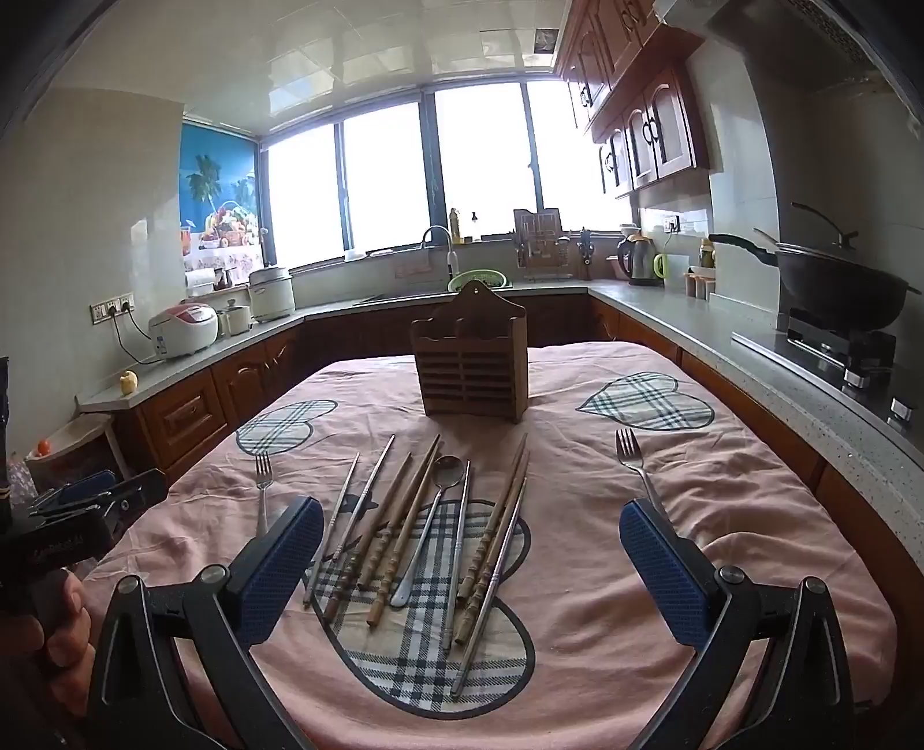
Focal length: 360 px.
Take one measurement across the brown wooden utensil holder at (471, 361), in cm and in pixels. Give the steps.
Physical size ≈ 18.1 cm
Edge pixels: (469, 281), (469, 415)
Size in the image = 415 - 281 = 134 px
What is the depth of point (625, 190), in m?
1.53
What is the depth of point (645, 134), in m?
1.05
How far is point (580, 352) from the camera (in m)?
0.69
